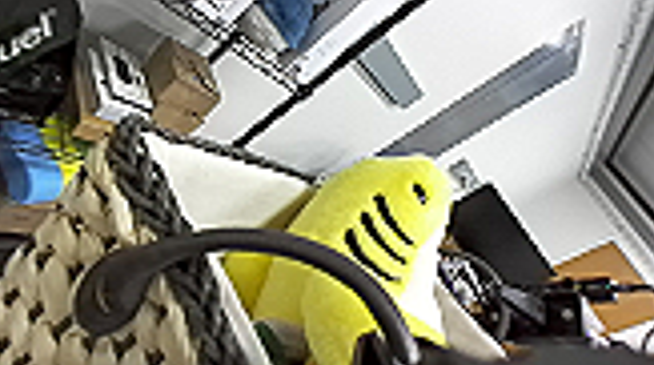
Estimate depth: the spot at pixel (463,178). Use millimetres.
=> 2656 mm.
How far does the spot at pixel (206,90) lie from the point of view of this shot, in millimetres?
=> 896 mm.
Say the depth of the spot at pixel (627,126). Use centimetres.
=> 319.5 cm.
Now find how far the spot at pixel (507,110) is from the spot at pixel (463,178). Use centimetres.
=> 66.9 cm.
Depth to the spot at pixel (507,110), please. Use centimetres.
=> 211.4 cm.
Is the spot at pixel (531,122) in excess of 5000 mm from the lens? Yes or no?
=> No.
